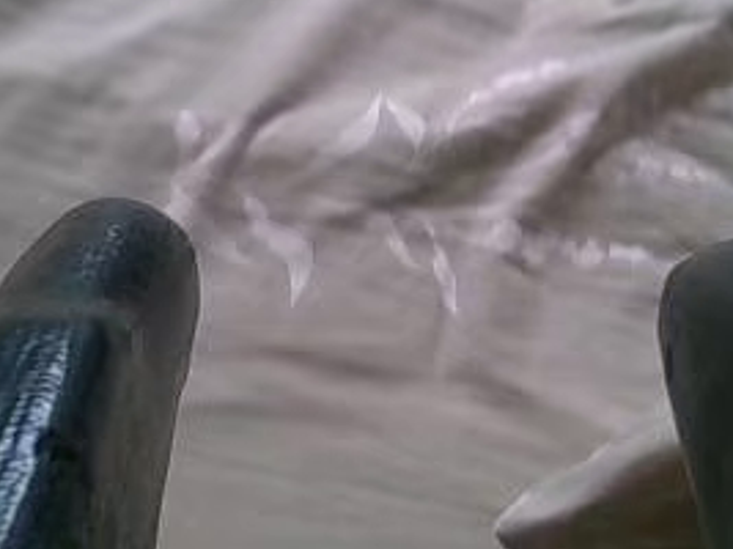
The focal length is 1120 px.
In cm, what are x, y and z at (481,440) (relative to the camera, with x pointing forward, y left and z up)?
(38.0, -3.8, -5.6)

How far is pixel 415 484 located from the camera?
14.54 inches

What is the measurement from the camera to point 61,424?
0.213 feet

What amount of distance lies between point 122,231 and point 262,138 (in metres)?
0.350

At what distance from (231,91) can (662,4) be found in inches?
7.86

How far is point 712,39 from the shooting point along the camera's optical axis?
485mm

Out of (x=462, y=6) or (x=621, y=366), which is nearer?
(x=621, y=366)

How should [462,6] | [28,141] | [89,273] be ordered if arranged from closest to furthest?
[89,273] → [28,141] → [462,6]

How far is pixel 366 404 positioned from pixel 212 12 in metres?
0.194

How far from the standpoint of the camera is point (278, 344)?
393 mm

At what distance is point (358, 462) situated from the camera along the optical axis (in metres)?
0.372

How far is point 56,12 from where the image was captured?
46.6cm

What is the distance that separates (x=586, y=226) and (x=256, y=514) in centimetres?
17.0

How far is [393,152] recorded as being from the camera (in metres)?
0.440

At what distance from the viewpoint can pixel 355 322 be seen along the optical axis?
15.78 inches

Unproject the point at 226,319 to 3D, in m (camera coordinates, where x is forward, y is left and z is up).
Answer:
(0.396, 0.051, -0.016)

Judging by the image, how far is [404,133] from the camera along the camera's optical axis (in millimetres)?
445

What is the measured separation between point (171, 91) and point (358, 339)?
13.4 cm

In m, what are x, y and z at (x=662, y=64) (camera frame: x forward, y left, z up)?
(0.473, -0.126, 0.090)

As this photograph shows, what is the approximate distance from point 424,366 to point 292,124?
11.6cm

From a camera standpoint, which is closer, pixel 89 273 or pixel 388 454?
pixel 89 273

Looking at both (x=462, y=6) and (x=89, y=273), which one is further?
(x=462, y=6)

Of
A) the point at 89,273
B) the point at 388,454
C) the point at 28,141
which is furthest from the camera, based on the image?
the point at 28,141
